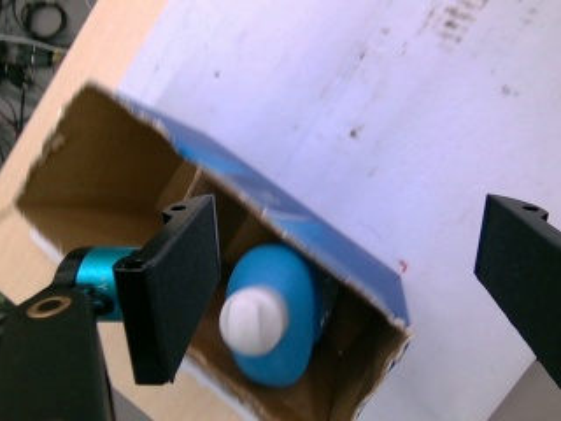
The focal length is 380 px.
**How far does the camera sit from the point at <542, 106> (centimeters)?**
32.2cm

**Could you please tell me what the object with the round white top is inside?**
An open cardboard box

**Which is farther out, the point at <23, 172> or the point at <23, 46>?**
the point at <23, 46>

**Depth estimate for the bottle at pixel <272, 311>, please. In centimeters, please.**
18.7cm

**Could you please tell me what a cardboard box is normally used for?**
It is normally used for storing, packing or carrying things.

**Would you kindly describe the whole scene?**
An open cardboard box with a blue outer side sits on a light-coloured surface, with a blue object with a white top inside it. A white, marked surface covers much of the view, and black gripper fingers reach in from the left and right edges. Some dark cables can be seen in the upper left corner.

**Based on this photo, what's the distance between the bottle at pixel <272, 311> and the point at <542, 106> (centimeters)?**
31.2cm

